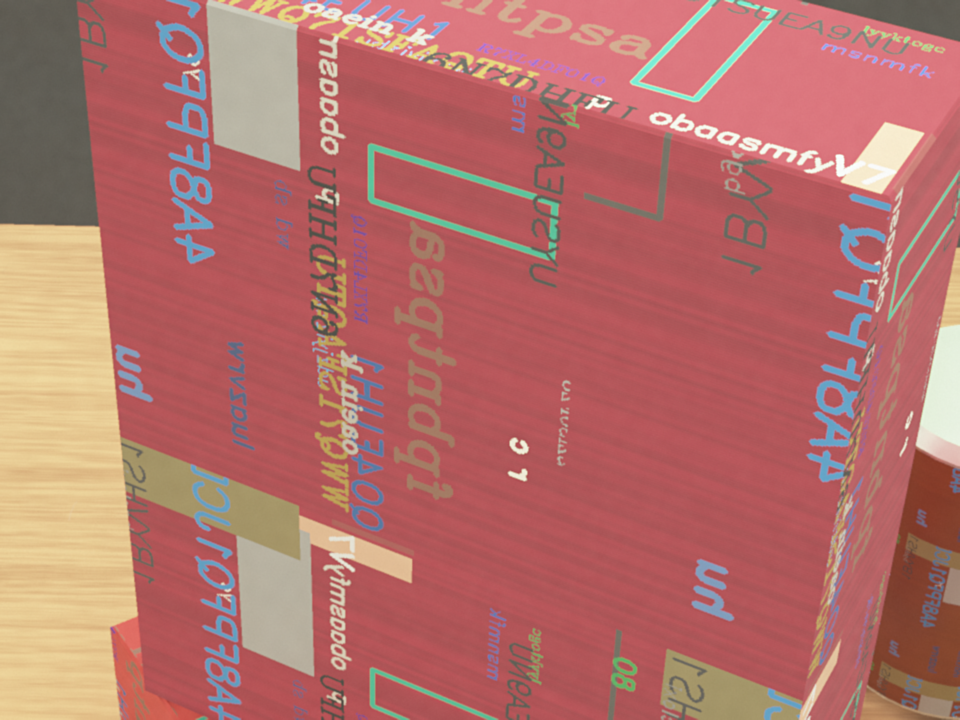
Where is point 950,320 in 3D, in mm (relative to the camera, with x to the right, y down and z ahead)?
(193, -16, 841)

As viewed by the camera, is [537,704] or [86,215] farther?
[86,215]

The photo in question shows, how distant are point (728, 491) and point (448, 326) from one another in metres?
0.065

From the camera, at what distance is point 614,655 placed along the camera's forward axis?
1.447 feet

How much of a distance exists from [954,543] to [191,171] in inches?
11.59

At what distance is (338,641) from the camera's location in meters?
0.484

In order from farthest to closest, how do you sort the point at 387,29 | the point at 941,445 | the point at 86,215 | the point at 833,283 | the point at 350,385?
the point at 86,215
the point at 941,445
the point at 350,385
the point at 387,29
the point at 833,283

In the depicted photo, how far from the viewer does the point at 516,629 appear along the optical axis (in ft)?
1.482

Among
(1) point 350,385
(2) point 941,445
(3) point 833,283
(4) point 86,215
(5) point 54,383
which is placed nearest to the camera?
(3) point 833,283

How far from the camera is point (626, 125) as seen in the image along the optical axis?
1.200 feet

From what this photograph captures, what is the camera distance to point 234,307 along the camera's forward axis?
0.440 metres

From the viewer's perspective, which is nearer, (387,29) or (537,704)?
(387,29)

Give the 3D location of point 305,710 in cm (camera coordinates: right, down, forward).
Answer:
(-4.3, 8.6, 50.5)

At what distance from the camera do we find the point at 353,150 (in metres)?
0.400

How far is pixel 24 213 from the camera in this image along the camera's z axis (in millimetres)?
1066

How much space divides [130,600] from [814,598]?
1.140ft

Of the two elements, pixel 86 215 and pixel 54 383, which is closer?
pixel 54 383

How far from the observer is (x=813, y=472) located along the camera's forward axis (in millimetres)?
388

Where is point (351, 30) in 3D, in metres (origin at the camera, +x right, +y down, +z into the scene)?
(-0.024, -0.062, 0.390)

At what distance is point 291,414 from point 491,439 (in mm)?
51

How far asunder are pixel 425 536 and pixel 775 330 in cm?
10.9

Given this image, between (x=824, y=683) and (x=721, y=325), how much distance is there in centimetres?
10.0

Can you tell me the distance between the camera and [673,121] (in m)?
0.366
